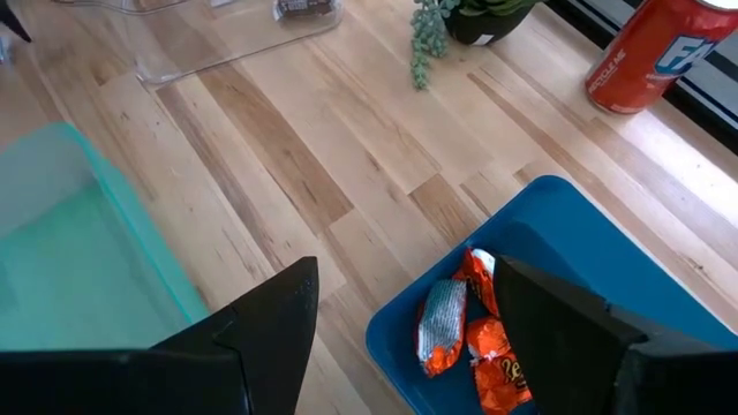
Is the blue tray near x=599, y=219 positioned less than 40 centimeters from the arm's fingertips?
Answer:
Yes.
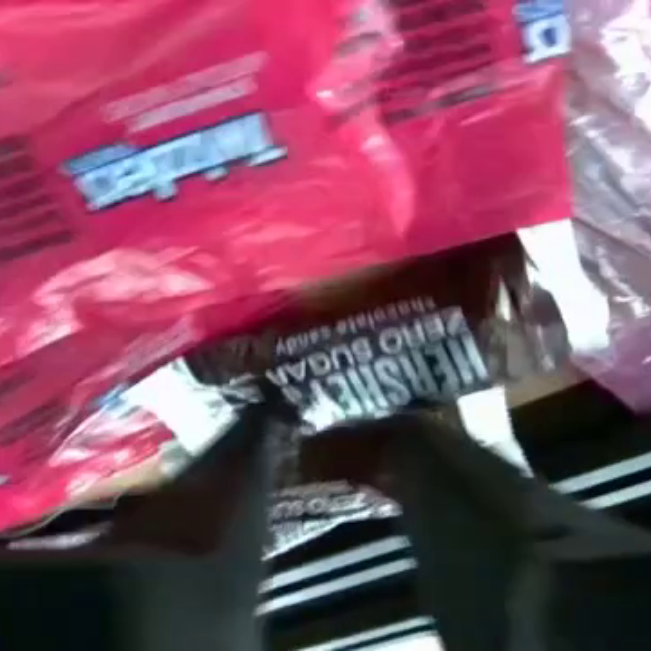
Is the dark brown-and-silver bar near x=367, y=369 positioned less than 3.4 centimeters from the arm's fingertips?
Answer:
Yes.
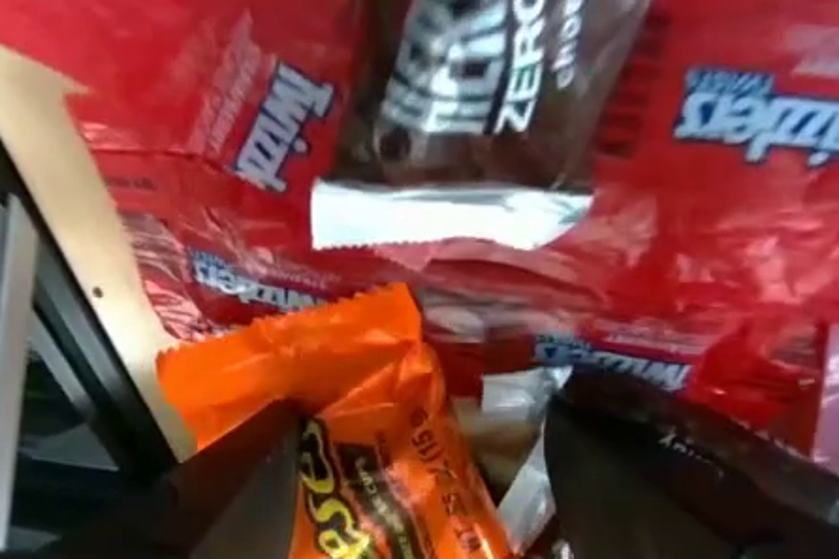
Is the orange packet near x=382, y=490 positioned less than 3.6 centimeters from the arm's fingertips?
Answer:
Yes.
